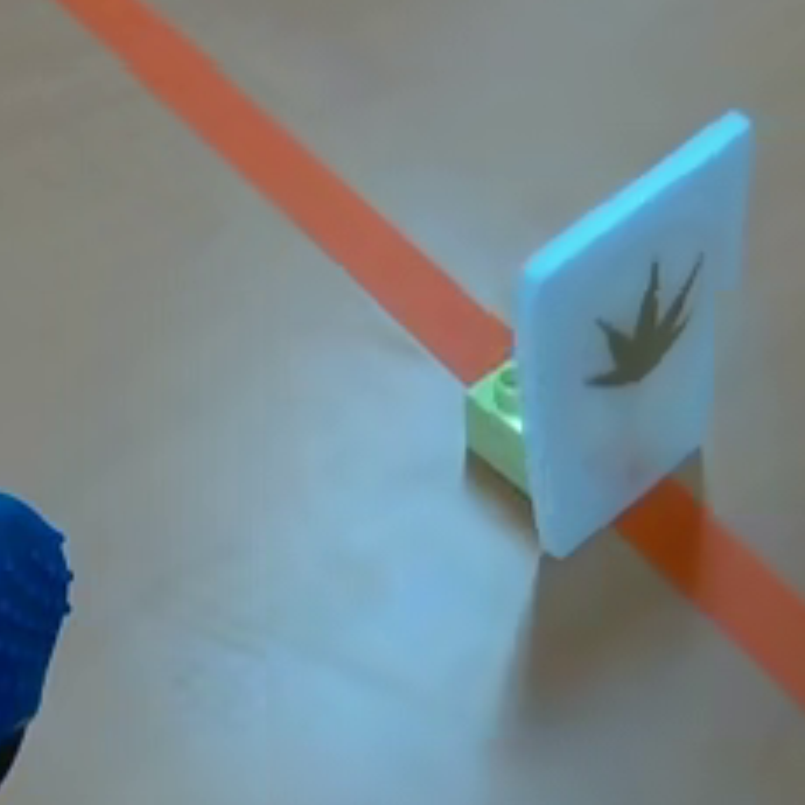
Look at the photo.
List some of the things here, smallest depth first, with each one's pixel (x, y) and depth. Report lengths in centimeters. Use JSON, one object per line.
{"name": "white square tile", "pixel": [614, 348], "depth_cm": 26.0}
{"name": "green toy brick", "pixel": [495, 421], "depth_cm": 29.6}

